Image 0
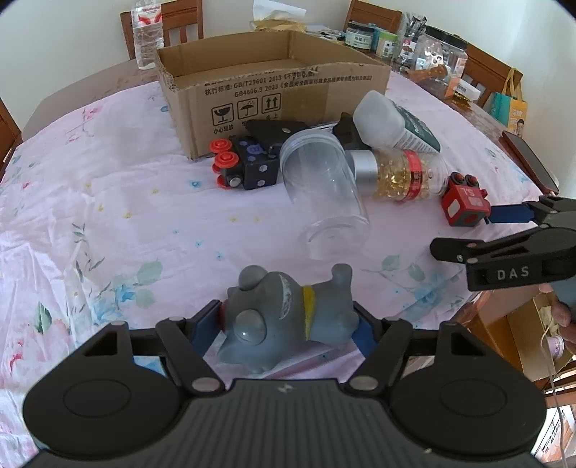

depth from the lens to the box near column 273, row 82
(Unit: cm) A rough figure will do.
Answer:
About 21 centimetres from the camera.
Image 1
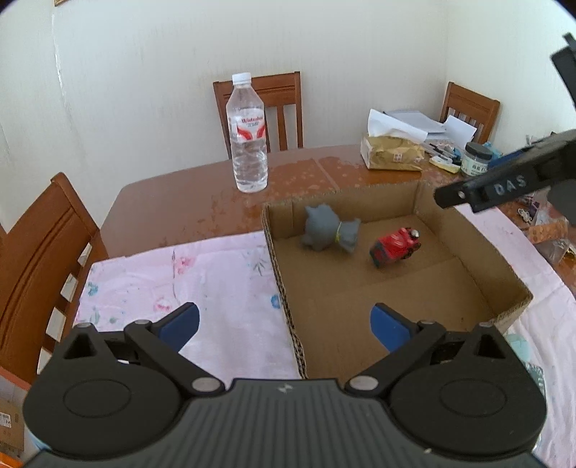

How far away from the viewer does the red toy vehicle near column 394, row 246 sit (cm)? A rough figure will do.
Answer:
The red toy vehicle near column 394, row 246 sits about 29 centimetres away.
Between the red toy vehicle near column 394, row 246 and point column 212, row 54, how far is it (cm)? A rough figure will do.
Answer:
Estimated: 112 centimetres.
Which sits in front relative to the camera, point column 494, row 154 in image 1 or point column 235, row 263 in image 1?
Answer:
It's point column 235, row 263 in image 1.
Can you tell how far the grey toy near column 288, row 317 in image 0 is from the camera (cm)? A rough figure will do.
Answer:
Approximately 11 centimetres.
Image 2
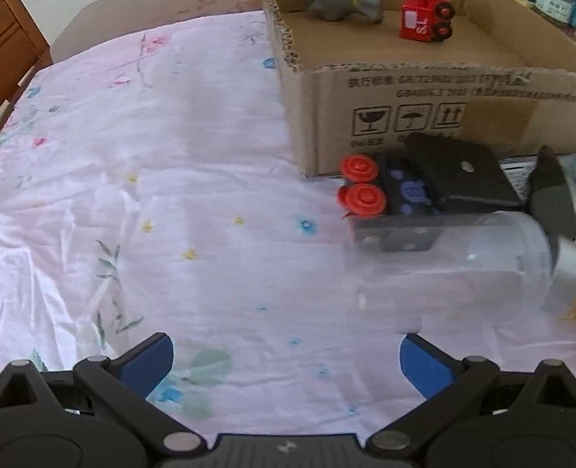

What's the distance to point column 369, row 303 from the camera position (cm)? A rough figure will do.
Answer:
It's roughly 17 centimetres from the lens.
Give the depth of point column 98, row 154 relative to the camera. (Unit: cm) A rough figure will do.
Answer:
That's 23 centimetres.
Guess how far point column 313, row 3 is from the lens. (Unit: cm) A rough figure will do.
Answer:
Maybe 30 centimetres.
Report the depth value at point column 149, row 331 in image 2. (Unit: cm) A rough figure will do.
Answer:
Point column 149, row 331 in image 2 sits about 16 centimetres away.
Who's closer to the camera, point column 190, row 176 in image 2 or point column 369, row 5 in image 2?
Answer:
The nearer one is point column 190, row 176 in image 2.
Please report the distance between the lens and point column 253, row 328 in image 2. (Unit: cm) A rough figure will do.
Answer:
It's about 16 centimetres away.
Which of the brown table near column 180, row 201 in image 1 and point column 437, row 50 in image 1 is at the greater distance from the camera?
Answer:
Farther: point column 437, row 50 in image 1
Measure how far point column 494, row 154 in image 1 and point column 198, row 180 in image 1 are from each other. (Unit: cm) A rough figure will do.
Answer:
Looks like 69 centimetres.
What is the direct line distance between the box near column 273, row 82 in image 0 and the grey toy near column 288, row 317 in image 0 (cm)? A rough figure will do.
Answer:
Around 20 centimetres.
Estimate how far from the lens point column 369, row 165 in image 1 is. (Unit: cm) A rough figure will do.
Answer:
Looks like 54 centimetres.
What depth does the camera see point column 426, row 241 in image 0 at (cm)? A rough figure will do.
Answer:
Its depth is about 20 centimetres.
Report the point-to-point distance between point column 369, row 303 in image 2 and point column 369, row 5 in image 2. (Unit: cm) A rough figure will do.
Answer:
Close to 27 centimetres.
